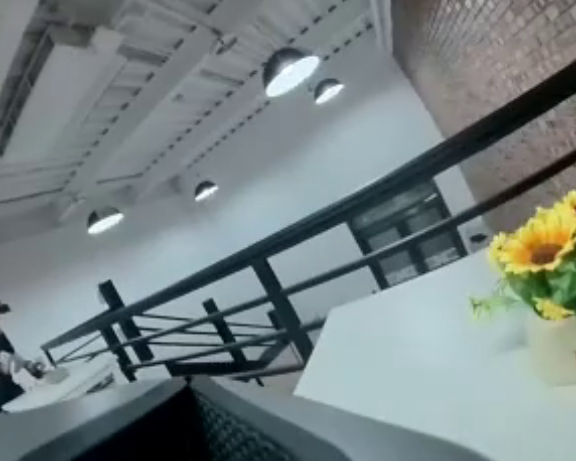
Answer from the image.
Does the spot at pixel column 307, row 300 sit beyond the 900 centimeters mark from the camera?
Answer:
Nope.
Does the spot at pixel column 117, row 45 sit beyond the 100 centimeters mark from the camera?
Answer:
Yep.
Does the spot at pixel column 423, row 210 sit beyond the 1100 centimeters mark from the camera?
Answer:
Nope.
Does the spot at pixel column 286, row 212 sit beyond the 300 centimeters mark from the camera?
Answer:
Yep.
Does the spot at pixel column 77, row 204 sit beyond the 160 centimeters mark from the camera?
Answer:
Yep.
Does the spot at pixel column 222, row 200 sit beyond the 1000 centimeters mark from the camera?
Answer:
Nope.
